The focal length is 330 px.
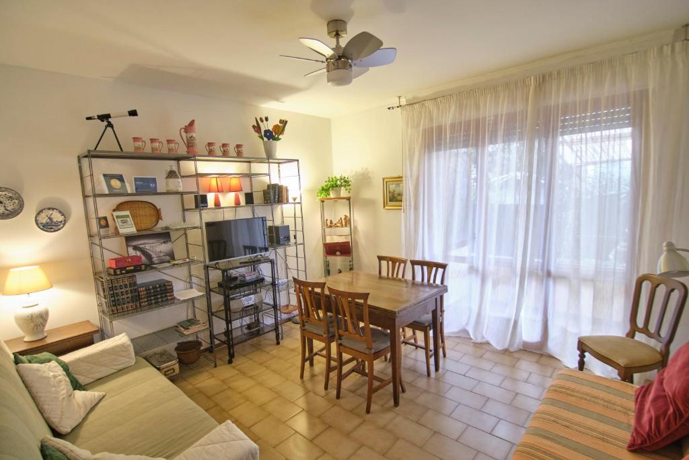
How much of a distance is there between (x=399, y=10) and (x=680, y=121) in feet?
7.23

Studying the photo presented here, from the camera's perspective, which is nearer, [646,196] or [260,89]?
[646,196]

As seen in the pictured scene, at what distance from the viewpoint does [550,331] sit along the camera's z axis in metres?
3.19

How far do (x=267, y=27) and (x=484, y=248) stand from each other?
2767 mm

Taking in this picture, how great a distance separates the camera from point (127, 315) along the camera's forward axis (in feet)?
9.30

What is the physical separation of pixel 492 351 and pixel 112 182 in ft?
12.7

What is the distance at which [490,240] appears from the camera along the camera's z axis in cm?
342

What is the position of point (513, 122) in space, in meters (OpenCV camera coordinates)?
(1.60, -1.02, 3.17)

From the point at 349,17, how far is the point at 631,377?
297 centimetres

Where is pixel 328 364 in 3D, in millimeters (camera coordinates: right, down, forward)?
(-138, 1124, 2797)

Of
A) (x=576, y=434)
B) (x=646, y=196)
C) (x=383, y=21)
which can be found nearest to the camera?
(x=576, y=434)

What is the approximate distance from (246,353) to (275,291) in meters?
0.71

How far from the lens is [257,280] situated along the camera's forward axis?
3.68 m

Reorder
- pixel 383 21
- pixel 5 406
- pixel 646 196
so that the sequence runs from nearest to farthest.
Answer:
pixel 5 406, pixel 383 21, pixel 646 196

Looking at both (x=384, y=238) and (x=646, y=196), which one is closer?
(x=646, y=196)

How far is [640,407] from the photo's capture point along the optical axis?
160cm

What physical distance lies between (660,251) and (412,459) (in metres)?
2.41

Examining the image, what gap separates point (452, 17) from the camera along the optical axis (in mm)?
2158

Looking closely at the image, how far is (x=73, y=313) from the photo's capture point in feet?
9.43

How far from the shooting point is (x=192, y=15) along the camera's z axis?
1989mm

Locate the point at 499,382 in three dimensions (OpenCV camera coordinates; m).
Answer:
(1.33, 1.30, 2.85)

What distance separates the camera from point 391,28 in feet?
7.52

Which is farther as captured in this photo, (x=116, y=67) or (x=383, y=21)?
(x=116, y=67)
